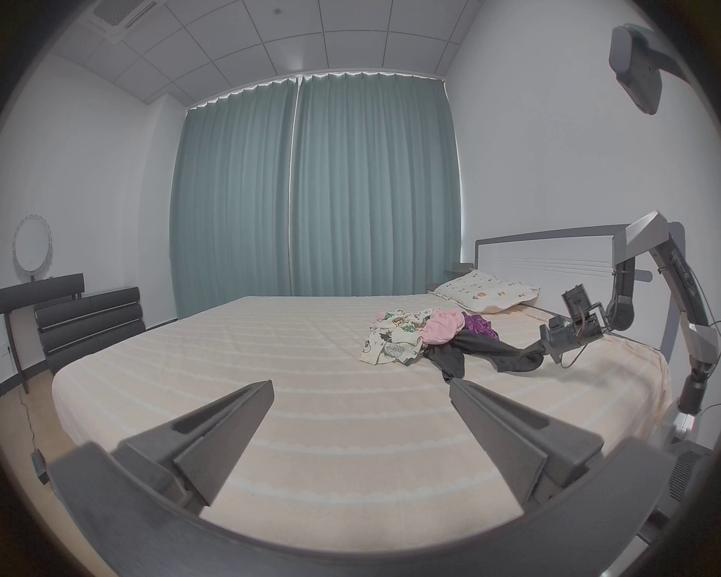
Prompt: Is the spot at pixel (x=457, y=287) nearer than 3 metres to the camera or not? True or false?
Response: True.

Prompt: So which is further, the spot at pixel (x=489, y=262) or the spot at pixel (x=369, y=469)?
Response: The spot at pixel (x=489, y=262).

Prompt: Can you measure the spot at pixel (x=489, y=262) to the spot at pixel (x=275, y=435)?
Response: 1.6 metres.

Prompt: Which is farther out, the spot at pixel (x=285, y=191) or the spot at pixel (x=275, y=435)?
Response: The spot at pixel (x=285, y=191).

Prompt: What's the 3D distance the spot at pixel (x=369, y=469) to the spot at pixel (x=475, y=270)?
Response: 1.6 metres.

